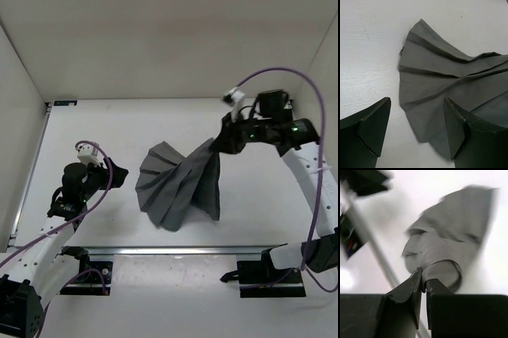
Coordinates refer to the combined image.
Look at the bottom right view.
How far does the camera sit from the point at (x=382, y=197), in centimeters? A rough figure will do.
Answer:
58 cm
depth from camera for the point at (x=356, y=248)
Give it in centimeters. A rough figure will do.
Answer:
59 cm
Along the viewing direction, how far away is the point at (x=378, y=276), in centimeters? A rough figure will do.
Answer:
53 cm
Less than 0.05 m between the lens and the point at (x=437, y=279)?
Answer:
nope
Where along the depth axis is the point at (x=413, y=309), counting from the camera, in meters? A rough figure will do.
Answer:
0.07 m
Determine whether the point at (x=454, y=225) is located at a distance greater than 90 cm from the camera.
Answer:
nope
